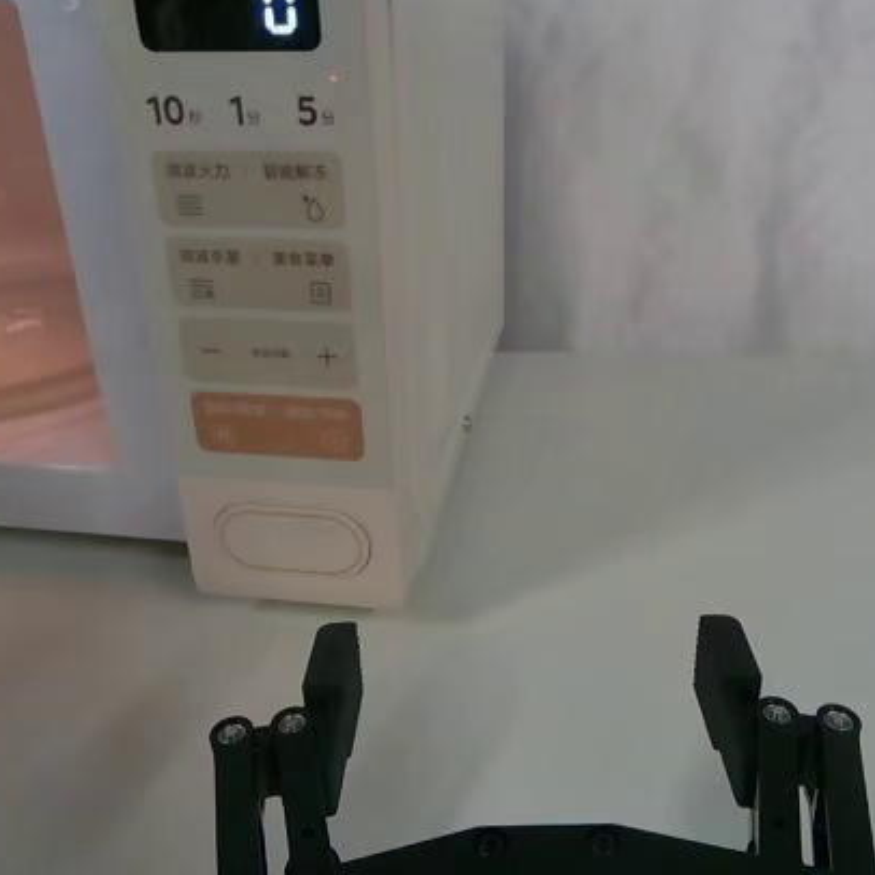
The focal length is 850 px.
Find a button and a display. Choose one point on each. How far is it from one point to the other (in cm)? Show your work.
Button: pixel (313, 542), depth ≈ 30.0 cm
Display: pixel (238, 3), depth ≈ 22.8 cm
Gap in the image plane ≈ 16.0 cm
Depth gap = 30.0 − 22.8 = 7.2 cm
Distance = √(gap in the image plane² + depth gap²) = √(16.0² + 7.2²) = 17.5 cm
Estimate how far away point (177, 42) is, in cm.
23.4
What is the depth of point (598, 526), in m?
0.379
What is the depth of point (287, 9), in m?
0.227
